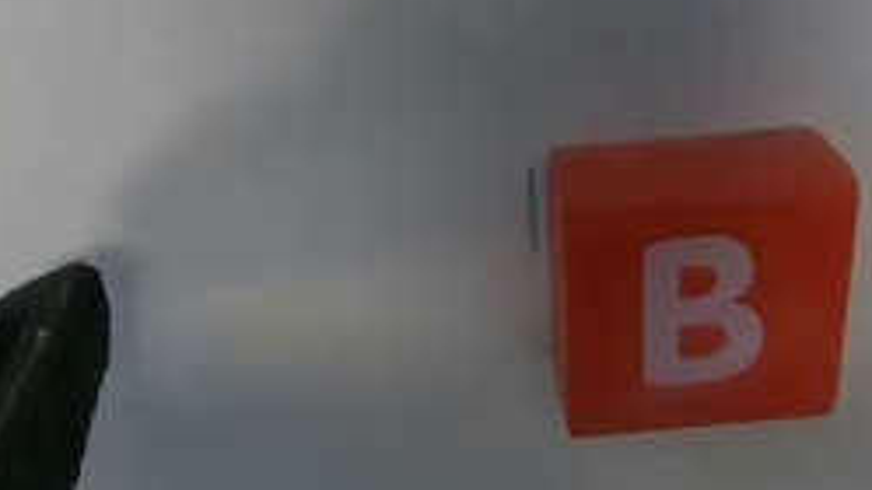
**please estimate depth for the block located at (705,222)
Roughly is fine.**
4 inches

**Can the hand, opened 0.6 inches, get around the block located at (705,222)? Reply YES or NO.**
NO

